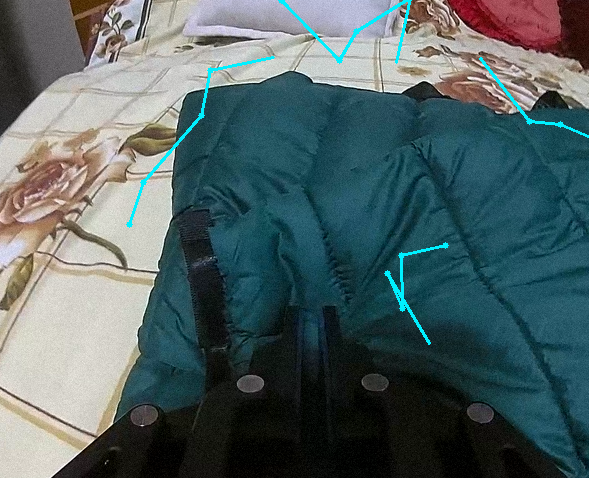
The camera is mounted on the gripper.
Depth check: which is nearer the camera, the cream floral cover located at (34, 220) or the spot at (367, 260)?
Of the cream floral cover located at (34, 220) and the spot at (367, 260), the shallower in depth is the spot at (367, 260).
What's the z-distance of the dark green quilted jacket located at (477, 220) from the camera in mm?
The picture puts the dark green quilted jacket located at (477, 220) at a depth of 118 millimetres.
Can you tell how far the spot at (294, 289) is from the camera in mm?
From where the picture was taken, the spot at (294, 289) is about 125 millimetres away.
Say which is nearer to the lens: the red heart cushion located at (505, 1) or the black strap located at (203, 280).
Of the red heart cushion located at (505, 1) and the black strap located at (203, 280), the lower depth value goes to the black strap.
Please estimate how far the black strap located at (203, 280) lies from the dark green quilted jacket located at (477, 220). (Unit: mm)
The estimated distance from the dark green quilted jacket located at (477, 220) to the black strap located at (203, 280) is 104 millimetres.
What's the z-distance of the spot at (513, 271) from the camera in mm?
The distance between the camera and the spot at (513, 271) comes out to 105 millimetres.
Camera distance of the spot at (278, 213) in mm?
The picture puts the spot at (278, 213) at a depth of 126 millimetres.
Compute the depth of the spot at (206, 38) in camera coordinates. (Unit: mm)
From where the picture was taken, the spot at (206, 38) is about 575 millimetres away.
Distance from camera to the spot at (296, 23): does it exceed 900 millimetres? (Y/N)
N
